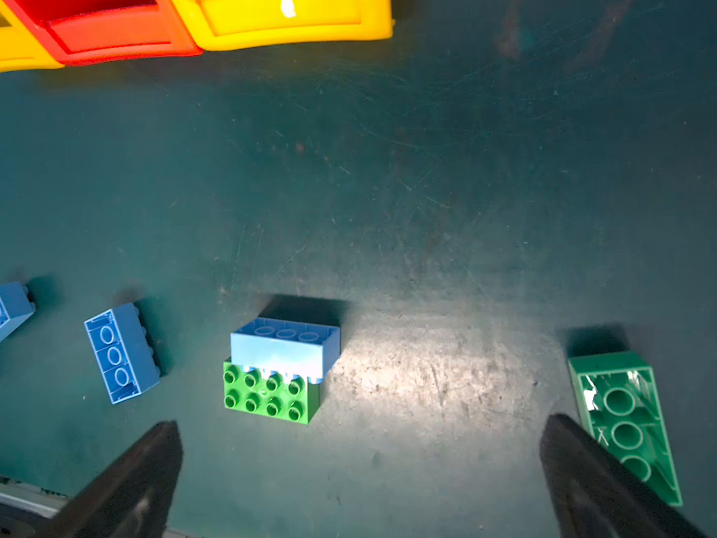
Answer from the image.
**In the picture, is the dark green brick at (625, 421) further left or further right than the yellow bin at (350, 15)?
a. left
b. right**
b

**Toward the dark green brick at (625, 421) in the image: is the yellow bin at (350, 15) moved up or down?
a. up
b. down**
b

